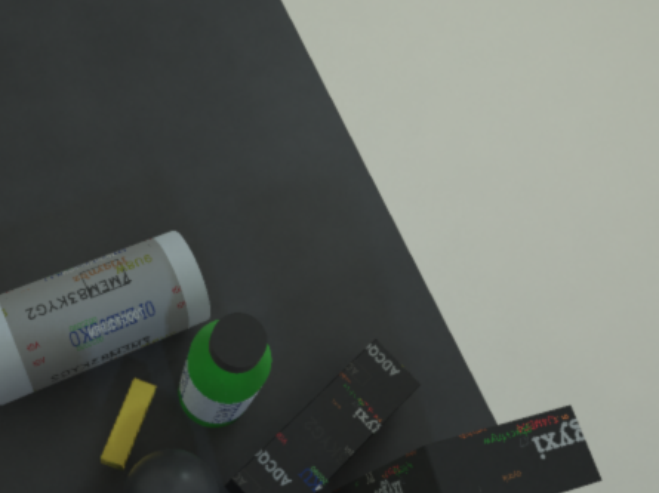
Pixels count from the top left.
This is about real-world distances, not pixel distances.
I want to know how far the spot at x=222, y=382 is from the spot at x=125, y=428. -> 9cm
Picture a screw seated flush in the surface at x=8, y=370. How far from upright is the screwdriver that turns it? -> 43 deg
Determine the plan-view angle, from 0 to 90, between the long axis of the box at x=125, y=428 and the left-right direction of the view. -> 73 deg
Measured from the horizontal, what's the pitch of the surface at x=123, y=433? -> 0 deg
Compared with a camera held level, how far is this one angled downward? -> 63 deg
